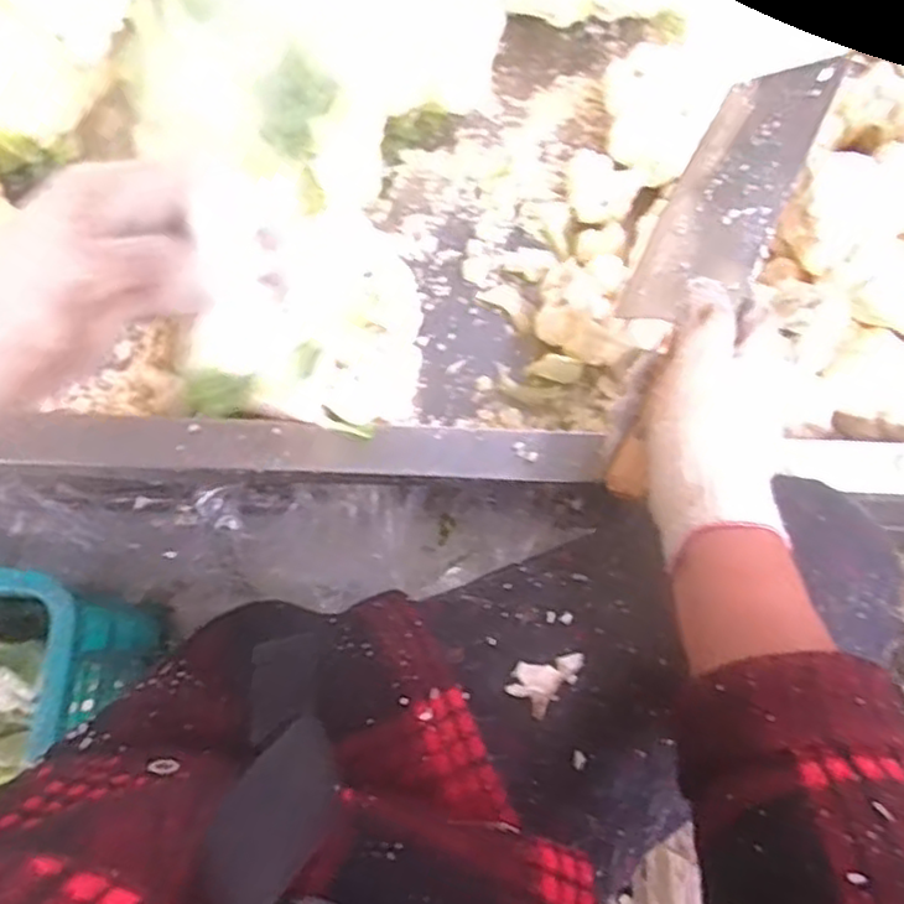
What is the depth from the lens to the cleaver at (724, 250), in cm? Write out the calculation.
Edges: (824, 60), (609, 488)
Real size across the line of sight ≈ 28.5 cm
Size in pixels = √((824 - 609)² + (488 - 60)²) = 479 px
Focal length ≈ 800 px
Distance from the camera = focal length × real size / size in pixels = 800 × 28.5 / 479 = 47.6 cm
